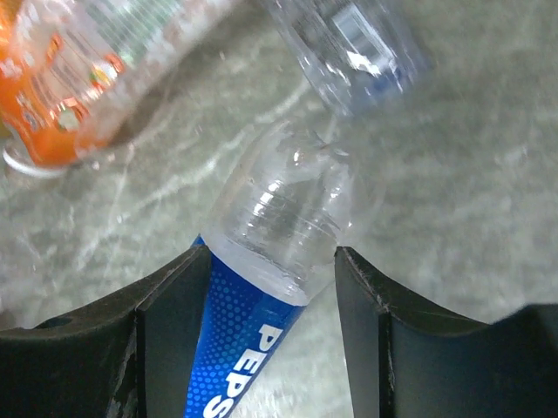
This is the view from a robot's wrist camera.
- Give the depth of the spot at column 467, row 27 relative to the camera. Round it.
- approximately 0.20 metres
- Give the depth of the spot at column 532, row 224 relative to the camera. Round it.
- approximately 0.19 metres
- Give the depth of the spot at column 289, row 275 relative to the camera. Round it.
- approximately 0.16 metres
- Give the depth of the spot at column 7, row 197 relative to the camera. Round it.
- approximately 0.23 metres
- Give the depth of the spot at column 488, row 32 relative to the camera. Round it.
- approximately 0.20 metres
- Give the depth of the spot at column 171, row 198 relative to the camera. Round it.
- approximately 0.21 metres
